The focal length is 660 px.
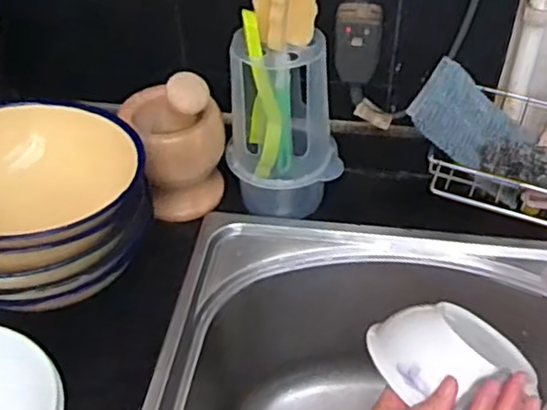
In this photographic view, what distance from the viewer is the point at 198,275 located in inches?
25.07

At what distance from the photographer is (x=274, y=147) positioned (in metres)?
0.638

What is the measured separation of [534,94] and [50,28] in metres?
0.484

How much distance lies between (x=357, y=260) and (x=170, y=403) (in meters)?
0.238

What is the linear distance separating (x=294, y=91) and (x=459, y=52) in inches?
6.51

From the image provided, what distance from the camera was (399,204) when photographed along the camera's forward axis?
0.741m

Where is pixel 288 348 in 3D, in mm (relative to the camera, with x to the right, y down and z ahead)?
(18, 155, 704)

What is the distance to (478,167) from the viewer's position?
0.522 metres

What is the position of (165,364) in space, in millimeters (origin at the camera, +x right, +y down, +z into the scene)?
(-91, 135, 561)

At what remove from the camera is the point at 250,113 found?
618mm

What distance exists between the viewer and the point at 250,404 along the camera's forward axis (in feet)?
2.294

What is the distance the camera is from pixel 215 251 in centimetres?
65.8

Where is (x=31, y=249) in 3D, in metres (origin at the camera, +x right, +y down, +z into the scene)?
(-0.183, 0.034, 0.512)

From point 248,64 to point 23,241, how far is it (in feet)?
0.790

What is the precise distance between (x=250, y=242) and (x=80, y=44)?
0.870 ft

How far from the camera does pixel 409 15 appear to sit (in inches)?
24.75

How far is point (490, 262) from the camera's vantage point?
64.7 centimetres

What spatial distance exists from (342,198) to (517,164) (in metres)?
0.272
